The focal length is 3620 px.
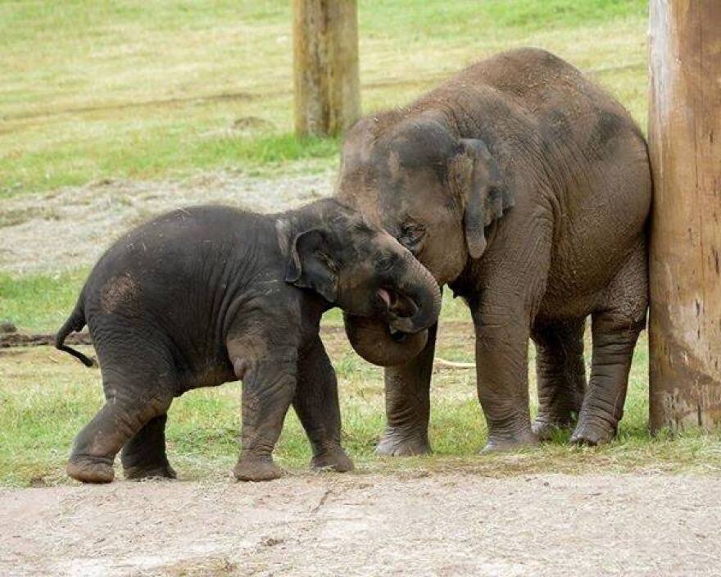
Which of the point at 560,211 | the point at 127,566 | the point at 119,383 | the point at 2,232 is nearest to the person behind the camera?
the point at 127,566

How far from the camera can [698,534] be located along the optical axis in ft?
43.3

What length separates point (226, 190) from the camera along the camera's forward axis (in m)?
36.7

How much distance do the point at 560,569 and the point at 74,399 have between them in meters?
9.09

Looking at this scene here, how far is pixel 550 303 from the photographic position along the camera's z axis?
1928cm

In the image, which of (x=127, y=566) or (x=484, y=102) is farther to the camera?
(x=484, y=102)

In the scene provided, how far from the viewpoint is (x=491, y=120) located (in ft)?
60.3

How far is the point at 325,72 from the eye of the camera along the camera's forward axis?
129 ft

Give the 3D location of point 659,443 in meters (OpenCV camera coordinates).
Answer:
(1.42, 0.74, 17.19)

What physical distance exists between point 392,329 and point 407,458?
114cm

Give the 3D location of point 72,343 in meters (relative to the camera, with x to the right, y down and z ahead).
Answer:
(-1.98, 0.38, 24.92)

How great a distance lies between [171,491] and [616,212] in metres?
4.60

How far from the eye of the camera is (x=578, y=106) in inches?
747

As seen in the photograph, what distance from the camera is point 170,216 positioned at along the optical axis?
1611 cm

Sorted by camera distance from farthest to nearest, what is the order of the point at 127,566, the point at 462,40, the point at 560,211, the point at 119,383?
1. the point at 462,40
2. the point at 560,211
3. the point at 119,383
4. the point at 127,566

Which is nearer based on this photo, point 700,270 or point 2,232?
point 700,270

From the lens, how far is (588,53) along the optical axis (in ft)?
167

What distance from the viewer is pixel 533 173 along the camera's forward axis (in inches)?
722

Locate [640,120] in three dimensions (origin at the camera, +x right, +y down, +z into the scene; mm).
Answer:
(2957, -1771, 38281)

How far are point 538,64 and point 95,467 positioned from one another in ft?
14.9

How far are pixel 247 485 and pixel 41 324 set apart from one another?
39.4 feet

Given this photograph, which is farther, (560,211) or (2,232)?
(2,232)

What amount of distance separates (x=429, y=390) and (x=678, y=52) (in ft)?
11.4
